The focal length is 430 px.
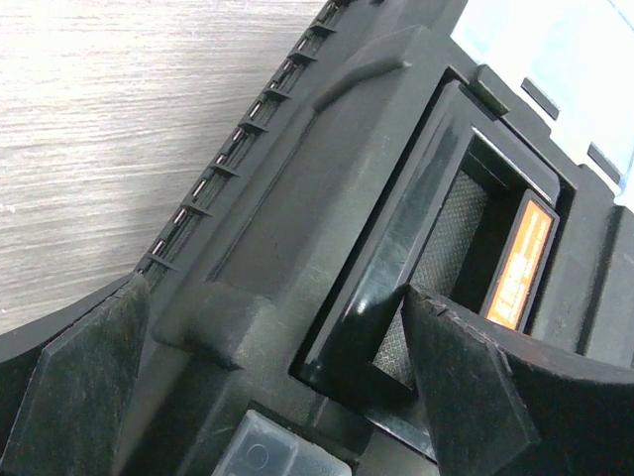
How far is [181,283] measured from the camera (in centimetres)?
15.4

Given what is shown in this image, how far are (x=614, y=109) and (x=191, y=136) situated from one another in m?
0.258

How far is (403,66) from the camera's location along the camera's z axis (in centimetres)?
15.0

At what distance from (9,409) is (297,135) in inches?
4.93

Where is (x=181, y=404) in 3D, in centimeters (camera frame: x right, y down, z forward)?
(-3.8, 4.7, 11.8)

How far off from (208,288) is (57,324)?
1.85 inches

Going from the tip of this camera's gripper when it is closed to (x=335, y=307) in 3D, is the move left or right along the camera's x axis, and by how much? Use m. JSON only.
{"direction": "right", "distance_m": 0.019}

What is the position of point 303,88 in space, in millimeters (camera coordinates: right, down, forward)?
(-6, -65, 187)

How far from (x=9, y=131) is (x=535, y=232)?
1.002 feet

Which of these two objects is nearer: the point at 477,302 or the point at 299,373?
the point at 299,373

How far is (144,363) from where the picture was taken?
141 mm

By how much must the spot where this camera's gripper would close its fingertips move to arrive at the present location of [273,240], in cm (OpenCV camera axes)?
(0.0, -1.8, -1.2)

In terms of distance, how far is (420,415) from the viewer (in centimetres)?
13.6

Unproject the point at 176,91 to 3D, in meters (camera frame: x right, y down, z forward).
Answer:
(-0.107, -0.111, 0.318)

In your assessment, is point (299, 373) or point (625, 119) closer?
point (299, 373)

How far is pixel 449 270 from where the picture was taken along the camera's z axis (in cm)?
16.4

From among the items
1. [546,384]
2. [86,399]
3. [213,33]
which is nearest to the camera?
[546,384]

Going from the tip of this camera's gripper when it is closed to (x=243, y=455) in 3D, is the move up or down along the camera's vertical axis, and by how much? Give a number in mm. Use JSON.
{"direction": "down", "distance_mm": 38}

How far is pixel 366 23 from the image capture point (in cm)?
18.8

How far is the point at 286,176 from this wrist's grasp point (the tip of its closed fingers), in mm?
41

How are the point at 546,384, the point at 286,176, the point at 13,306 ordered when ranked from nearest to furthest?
the point at 546,384 < the point at 286,176 < the point at 13,306

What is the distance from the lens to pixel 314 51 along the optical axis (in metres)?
0.201

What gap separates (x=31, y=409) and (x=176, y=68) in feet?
0.980

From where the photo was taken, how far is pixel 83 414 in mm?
97

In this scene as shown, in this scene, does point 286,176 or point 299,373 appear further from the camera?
point 286,176

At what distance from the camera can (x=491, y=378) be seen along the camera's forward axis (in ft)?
0.303

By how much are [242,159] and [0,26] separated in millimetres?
226
